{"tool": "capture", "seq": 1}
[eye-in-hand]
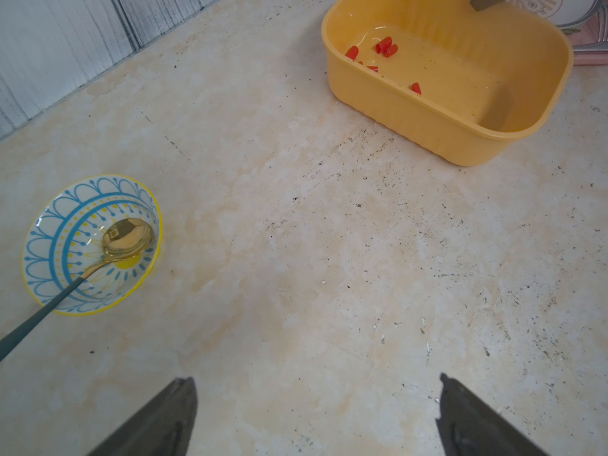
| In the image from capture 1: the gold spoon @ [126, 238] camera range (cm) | 25.2 |
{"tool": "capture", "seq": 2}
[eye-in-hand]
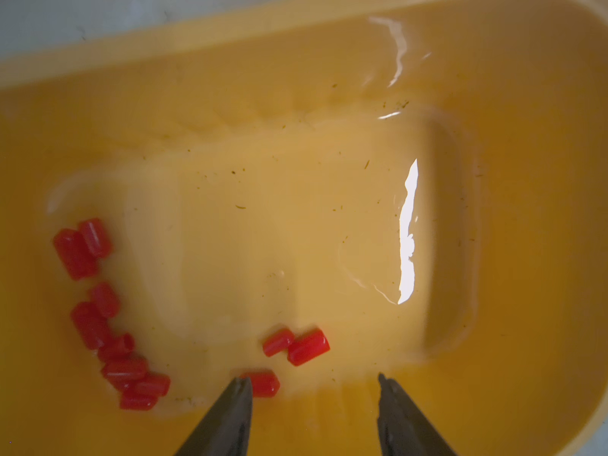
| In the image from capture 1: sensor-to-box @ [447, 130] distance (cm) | 26.8 |
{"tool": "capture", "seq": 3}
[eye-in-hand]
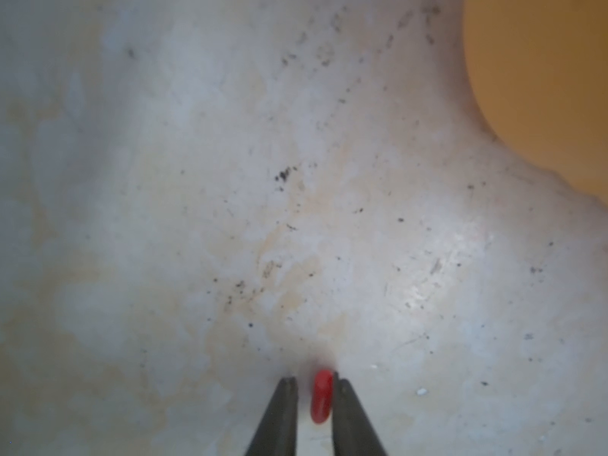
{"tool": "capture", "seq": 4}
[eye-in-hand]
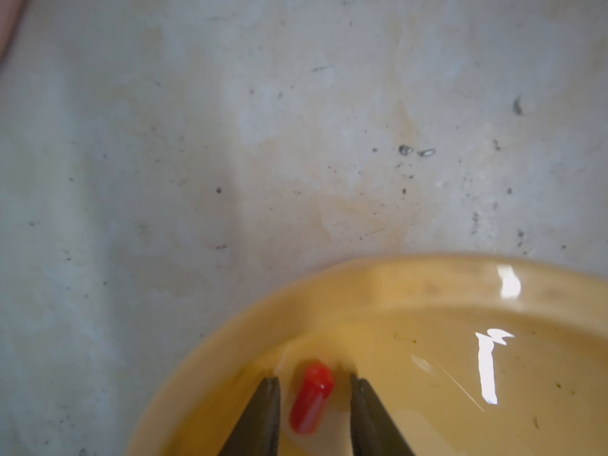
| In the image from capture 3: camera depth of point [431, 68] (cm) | 7.4 |
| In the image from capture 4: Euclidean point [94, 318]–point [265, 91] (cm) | 11.0 |
